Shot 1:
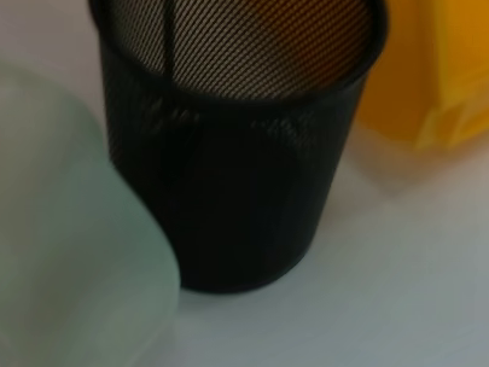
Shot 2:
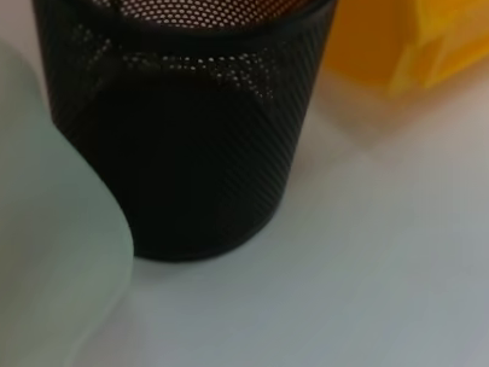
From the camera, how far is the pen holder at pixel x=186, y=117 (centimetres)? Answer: 18.8
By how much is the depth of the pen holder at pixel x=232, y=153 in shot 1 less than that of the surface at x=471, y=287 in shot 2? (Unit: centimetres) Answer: 4.7
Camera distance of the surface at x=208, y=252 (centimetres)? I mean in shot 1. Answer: 24.7
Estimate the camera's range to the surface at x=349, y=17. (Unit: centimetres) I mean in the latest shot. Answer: 25.7
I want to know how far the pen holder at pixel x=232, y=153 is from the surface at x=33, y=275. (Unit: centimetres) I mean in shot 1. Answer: 8.8
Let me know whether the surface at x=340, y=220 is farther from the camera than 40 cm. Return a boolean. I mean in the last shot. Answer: False
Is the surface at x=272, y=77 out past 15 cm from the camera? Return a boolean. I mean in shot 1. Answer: True
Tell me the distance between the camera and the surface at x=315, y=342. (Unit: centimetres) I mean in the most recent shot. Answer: 23.5
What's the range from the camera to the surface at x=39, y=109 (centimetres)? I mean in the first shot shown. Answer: 24.6
